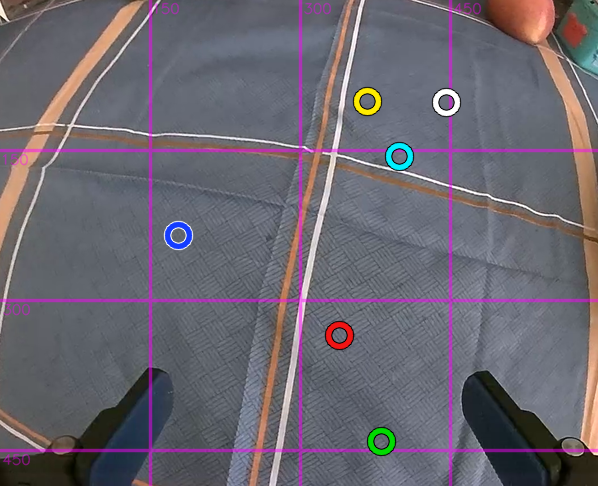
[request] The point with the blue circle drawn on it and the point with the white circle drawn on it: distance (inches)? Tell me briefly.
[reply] ~8.0 in
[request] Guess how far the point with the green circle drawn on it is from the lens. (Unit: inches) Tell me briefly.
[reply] Approximately 5.9 in.
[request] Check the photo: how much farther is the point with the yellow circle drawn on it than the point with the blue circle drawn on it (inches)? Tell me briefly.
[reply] by 1.4 in
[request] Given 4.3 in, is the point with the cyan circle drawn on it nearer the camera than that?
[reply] no
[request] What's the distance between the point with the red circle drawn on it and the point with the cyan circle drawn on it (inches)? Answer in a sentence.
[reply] It comes to 4.5 in.
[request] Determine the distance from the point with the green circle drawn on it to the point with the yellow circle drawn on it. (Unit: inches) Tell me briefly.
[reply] approx 8.2 in
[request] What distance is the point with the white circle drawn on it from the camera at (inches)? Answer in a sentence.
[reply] I'd estimate 8.8 in.
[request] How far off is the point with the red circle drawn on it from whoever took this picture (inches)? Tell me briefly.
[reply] Close to 6.7 in.
